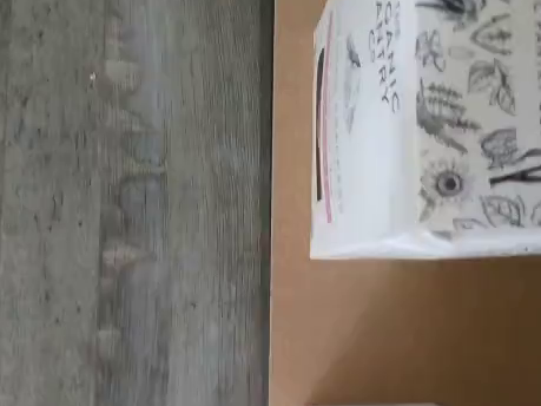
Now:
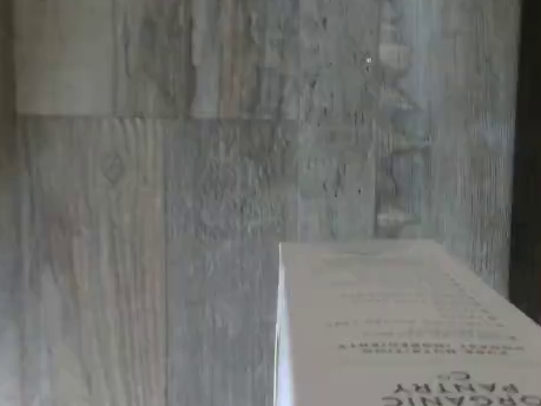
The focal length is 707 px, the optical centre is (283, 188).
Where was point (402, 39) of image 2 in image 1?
[132, 55]
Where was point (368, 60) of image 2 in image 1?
[92, 77]
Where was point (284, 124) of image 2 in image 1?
out of view
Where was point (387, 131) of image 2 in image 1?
[114, 155]
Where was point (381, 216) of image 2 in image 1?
[107, 253]
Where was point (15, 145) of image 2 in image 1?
out of view
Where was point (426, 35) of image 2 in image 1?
[158, 53]
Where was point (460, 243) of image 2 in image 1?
[203, 286]
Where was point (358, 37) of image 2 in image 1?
[80, 52]
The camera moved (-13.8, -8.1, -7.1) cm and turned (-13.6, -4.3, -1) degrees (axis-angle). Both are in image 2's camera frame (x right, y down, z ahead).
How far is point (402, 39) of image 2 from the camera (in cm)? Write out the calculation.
In image 1: (132, 55)
Lens distortion: small
With the camera's turn undone = (132, 55) rotated by (13.6, 4.3, 1) degrees = (181, -130)
Parallax in x = 181 − 402 = -221 px
Pixels from centre = 181 − 283 = -102 px
Depth = (focal length × move right − pixels from centre × move ahead) ÷ parallax = (707 × (-13.8) − (-102) × (-7.1)) ÷ (-221) = (-9756.6 − 724.2) ÷ (-221) = -10480.8 ÷ (-221) = 47.4 cm
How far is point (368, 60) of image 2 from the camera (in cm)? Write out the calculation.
In image 1: (92, 77)
Lens distortion: small
With the camera's turn undone = (92, 77) rotated by (13.6, 4.3, 1) degrees = (141, -105)
Parallax in x = 141 − 368 = -227 px
Pixels from centre = 141 − 283 = -142 px
Depth = (focal length × move right − pixels from centre × move ahead) ÷ parallax = (707 × (-13.8) − (-142) × (-7.1)) ÷ (-227) = (-9756.6 − 1008.2) ÷ (-227) = -10764.8 ÷ (-227) = 47.4 cm
